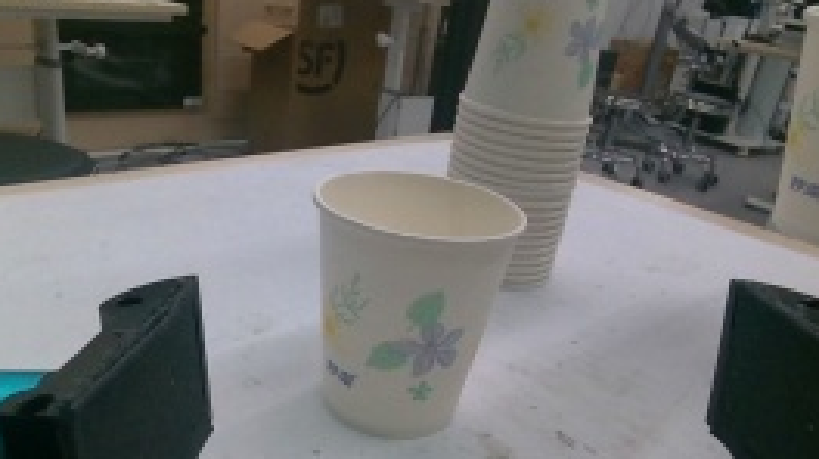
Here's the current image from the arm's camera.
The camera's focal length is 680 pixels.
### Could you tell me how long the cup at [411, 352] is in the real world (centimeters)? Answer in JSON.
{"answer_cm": 10}

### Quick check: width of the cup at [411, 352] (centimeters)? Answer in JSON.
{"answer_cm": 6}

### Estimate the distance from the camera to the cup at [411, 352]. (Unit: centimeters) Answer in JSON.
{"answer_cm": 22}

